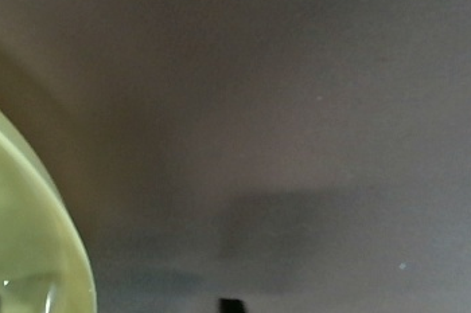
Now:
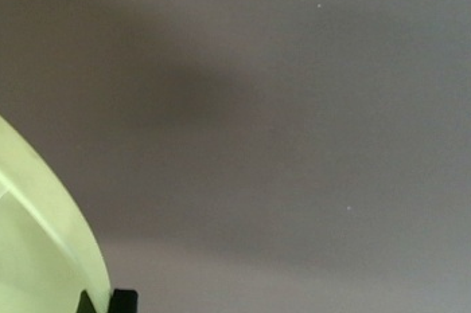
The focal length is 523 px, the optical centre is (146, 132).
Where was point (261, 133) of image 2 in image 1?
[198, 172]
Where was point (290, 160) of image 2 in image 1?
[271, 212]
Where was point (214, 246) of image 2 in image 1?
out of view
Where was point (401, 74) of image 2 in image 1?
out of view
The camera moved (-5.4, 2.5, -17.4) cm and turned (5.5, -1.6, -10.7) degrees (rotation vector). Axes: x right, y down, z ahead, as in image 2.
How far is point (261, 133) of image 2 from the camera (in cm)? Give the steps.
Match in image 1: (198, 172)
Lens distortion: small
With the camera's turn undone = (198, 172) rotated by (-5.5, 1.6, 10.7) degrees = (200, 233)
Parallax in y = 233 - 133 = 100 px
Pixels from centre = 233 - 132 = 101 px
Depth = (focal length · move down - pixels from centre · move ahead) / parallax = (523 · 2.5 - 101 · (-17.4)) / 100 = (1307.5 - (-1757.4)) / 100 = 3064.9 / 100 = 30.6 cm
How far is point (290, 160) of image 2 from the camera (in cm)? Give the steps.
Match in image 1: (271, 212)
Lens distortion: small
With the camera's turn undone = (271, 212) rotated by (-5.5, 1.6, 10.7) degrees = (267, 289)
Parallax in y = 289 - 160 = 129 px
Pixels from centre = 289 - 132 = 157 px
Depth = (focal length · move down - pixels from centre · move ahead) / parallax = (523 · 2.5 - 157 · (-17.4)) / 129 = (1307.5 - (-2731.8)) / 129 = 4039.3 / 129 = 31.3 cm
